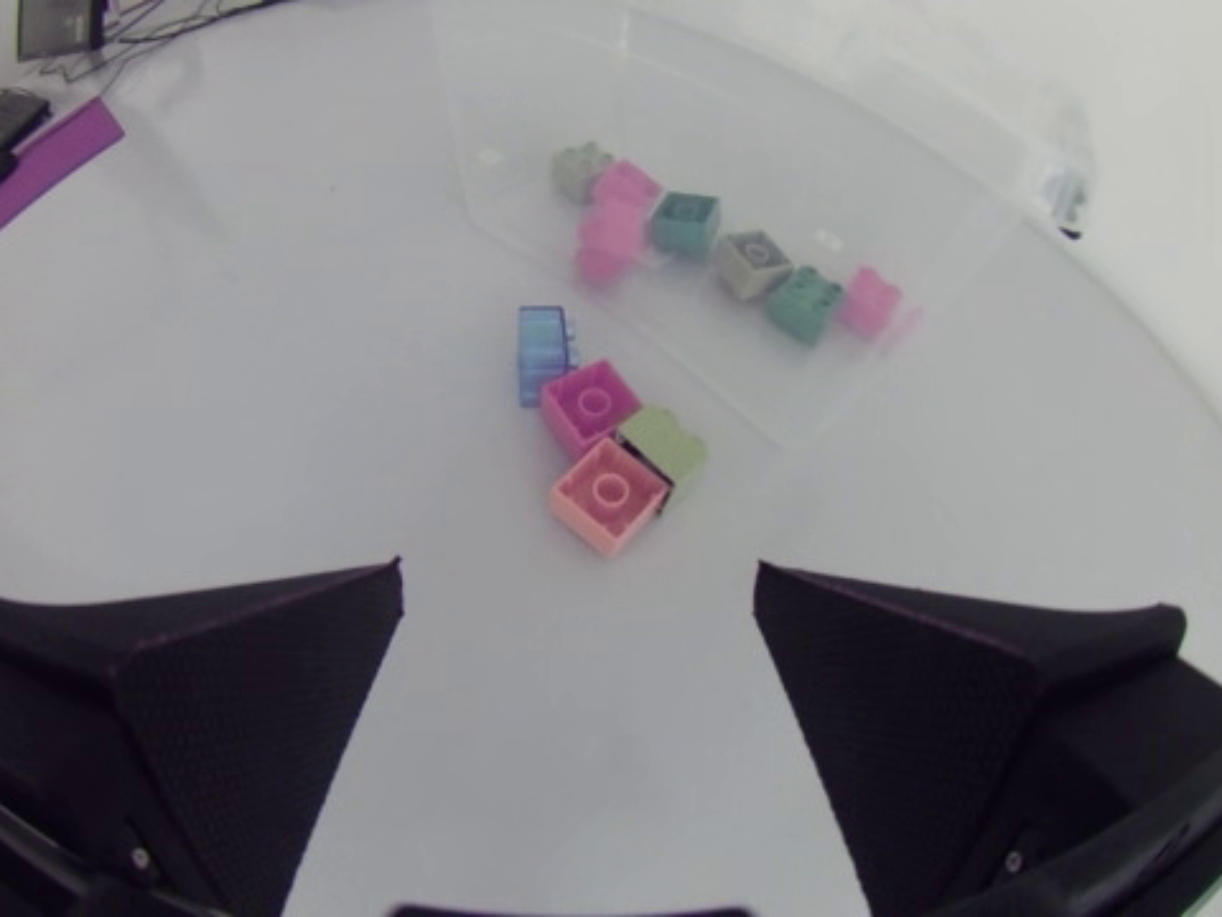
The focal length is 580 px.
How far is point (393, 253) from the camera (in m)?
0.300
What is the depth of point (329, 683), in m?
0.073
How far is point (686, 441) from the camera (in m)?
0.215
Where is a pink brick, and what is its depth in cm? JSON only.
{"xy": [612, 492], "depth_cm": 21.7}
